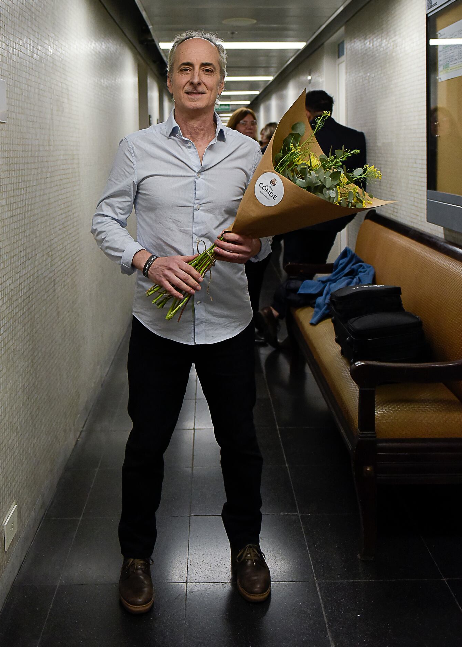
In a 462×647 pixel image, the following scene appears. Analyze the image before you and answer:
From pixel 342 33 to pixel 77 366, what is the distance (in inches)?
192

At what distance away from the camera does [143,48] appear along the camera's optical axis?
739 cm

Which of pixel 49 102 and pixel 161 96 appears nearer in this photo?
pixel 49 102

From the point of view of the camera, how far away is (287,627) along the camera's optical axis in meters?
2.04

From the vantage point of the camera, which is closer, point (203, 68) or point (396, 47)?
point (203, 68)

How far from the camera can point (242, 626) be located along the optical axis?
6.71 feet

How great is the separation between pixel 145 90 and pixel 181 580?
747 cm

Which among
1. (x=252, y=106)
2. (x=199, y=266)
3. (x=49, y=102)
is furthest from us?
(x=252, y=106)

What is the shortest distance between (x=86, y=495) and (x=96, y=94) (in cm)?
279

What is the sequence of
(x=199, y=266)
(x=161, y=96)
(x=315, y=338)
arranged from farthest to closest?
(x=161, y=96) > (x=315, y=338) > (x=199, y=266)

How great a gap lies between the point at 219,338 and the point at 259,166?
54 cm

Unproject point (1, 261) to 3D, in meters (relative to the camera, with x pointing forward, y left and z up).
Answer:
(2.19, 0.77, 0.21)

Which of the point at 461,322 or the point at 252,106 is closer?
the point at 461,322

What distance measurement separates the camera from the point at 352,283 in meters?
4.10

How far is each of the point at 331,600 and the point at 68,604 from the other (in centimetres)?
88

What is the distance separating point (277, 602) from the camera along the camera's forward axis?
7.10 feet

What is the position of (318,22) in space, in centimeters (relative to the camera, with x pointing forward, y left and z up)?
(615, -83, 286)

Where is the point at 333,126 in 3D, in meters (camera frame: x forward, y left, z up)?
(4.91, -0.78, 1.50)

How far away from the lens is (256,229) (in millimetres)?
1856

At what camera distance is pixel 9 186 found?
2281 millimetres

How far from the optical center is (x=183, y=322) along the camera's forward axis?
201 centimetres

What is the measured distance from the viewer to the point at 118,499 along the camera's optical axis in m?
2.83

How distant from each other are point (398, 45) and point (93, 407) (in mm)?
3149
